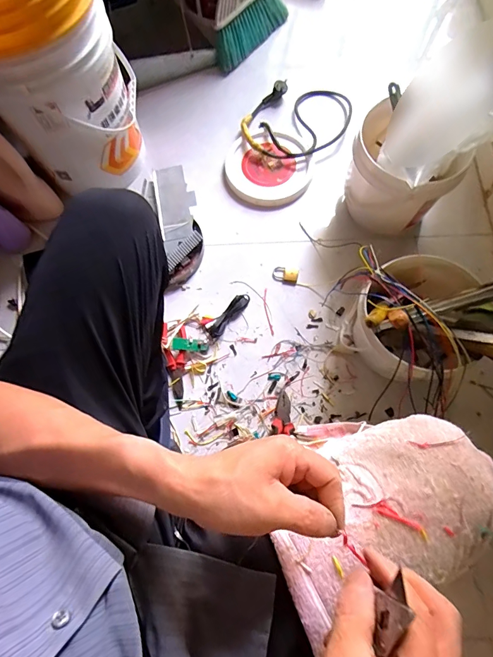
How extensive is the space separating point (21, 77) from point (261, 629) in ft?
2.72

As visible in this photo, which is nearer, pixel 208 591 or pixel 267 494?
pixel 267 494

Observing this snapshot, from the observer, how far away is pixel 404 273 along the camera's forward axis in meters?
0.78

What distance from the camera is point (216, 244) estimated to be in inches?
36.02

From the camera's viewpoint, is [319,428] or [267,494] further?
[319,428]

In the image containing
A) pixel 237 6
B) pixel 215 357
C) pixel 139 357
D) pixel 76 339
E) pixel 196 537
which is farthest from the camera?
pixel 237 6

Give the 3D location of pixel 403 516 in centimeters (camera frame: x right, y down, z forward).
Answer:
(14.0, 16.7, 33.4)

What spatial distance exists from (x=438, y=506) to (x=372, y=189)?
66.4 centimetres

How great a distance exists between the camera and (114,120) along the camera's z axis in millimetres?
814

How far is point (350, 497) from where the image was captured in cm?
35.4

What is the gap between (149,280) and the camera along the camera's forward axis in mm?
480

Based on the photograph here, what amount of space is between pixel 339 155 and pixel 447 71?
29.26 inches

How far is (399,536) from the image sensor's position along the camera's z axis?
12.99 inches

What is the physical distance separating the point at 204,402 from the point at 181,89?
35.37 inches

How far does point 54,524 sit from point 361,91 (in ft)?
6.63

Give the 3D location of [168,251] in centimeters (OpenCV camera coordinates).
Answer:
(-18.7, -18.5, 90.1)

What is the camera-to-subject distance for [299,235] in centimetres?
90.7

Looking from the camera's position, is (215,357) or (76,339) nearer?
(76,339)

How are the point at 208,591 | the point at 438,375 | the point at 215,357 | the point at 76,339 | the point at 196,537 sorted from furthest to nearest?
the point at 215,357 > the point at 438,375 > the point at 76,339 > the point at 196,537 > the point at 208,591

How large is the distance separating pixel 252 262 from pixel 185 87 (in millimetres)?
608

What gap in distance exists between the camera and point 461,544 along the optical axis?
340mm

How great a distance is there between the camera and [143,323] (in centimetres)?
48.0

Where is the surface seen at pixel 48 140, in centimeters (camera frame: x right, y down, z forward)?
(-41.9, -39.8, 79.6)
